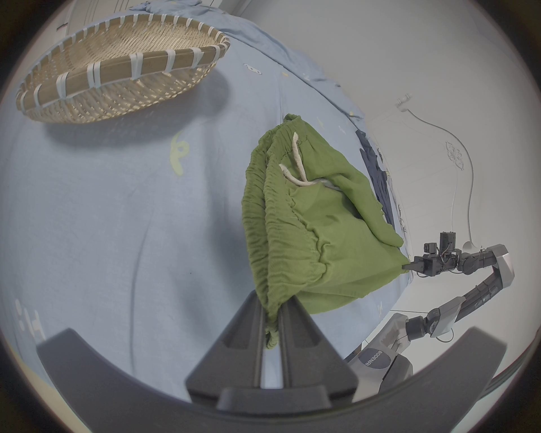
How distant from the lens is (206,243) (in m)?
0.122

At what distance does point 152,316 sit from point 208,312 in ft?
0.152

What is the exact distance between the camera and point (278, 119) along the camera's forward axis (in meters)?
0.245

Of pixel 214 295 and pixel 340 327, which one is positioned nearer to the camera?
pixel 214 295

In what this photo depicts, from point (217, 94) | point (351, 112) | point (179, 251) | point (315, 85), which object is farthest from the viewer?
point (351, 112)

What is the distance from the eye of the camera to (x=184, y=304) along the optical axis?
95 mm

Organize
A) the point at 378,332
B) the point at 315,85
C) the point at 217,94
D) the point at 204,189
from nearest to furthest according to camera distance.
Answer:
the point at 204,189
the point at 217,94
the point at 378,332
the point at 315,85

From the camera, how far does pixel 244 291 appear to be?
12.8 cm

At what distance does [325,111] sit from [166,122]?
554mm

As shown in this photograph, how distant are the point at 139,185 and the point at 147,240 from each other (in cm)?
4.9

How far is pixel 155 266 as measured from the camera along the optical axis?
0.092 m

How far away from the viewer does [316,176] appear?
178 millimetres

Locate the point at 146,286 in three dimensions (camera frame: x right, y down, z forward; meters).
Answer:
(-0.094, 0.054, 0.083)

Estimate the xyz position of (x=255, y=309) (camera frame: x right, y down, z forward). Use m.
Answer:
(-0.008, 0.052, 0.072)

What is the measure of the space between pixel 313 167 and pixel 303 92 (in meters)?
0.430

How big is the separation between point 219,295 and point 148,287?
0.059m

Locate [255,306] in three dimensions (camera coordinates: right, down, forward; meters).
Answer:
(-0.009, 0.051, 0.074)

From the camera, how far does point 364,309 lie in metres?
0.241

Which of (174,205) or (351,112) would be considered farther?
(351,112)

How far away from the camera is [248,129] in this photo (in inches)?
7.56

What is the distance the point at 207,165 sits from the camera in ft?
0.464

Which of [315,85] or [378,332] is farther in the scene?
[315,85]
